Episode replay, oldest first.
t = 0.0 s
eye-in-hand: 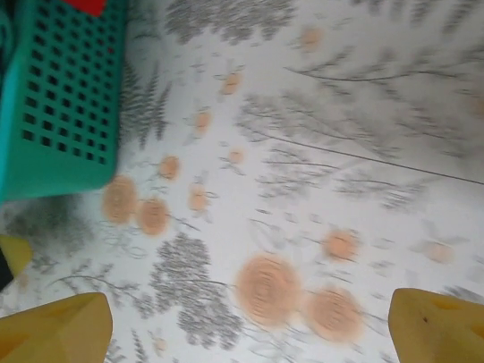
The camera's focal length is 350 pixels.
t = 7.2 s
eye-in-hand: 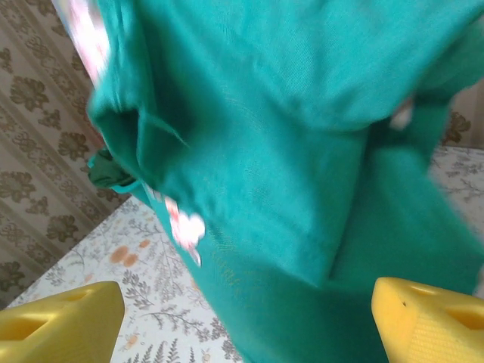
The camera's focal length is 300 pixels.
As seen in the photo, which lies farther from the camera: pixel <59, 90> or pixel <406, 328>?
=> Pixel <59, 90>
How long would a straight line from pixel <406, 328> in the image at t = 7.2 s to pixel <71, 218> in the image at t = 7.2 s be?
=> Approximately 30.7in
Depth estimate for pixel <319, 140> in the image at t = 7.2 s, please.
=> Approximately 4.6in
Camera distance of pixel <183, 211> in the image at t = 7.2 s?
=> Approximately 6.0in
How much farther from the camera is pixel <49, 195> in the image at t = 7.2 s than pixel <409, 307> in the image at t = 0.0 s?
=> 22.8in
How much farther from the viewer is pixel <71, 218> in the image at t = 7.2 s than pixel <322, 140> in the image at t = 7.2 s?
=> Approximately 23.1in
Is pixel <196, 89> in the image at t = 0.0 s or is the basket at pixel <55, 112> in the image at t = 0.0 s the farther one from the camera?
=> Pixel <196, 89> in the image at t = 0.0 s
